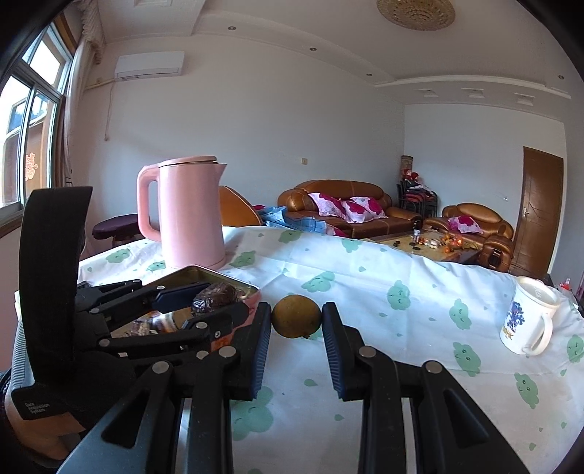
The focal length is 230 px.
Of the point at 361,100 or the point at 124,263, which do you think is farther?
the point at 361,100

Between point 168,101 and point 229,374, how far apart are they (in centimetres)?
275.6

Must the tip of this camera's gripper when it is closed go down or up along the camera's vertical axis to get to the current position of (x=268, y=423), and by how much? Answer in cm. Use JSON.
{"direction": "down", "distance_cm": 11.4}

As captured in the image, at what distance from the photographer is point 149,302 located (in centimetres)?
14.3

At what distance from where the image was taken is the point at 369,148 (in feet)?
11.42

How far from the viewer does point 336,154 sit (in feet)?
10.36

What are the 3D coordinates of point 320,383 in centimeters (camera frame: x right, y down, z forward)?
(2.7, 13.5, 20.0)

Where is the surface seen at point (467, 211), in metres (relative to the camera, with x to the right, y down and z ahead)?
(2.826, -0.650, 2.815)

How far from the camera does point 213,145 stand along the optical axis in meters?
2.22

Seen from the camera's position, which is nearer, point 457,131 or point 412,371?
point 412,371

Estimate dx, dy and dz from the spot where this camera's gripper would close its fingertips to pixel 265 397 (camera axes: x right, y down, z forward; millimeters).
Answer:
(-29, 104, 51)

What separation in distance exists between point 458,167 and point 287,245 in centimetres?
428.0

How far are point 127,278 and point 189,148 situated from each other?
2237 millimetres

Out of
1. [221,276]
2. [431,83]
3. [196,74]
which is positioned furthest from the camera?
[431,83]

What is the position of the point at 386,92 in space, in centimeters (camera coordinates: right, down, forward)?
(180.1, -311.3, 331.8)

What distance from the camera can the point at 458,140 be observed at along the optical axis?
2947 mm

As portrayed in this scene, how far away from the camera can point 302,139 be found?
9.165 ft

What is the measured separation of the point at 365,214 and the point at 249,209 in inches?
71.60

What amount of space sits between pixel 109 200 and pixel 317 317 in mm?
2627

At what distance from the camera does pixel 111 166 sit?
5.388 feet

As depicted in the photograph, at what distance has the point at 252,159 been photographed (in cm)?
252.9

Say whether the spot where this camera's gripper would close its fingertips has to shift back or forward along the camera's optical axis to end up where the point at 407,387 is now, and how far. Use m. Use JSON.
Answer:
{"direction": "back", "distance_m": 0.071}

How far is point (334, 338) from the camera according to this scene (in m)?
0.09

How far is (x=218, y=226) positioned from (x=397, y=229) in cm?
282.4

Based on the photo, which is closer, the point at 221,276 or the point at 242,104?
the point at 221,276

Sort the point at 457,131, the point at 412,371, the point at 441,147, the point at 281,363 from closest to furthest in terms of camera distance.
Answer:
the point at 412,371, the point at 281,363, the point at 457,131, the point at 441,147

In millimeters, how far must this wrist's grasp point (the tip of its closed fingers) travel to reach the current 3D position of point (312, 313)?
19
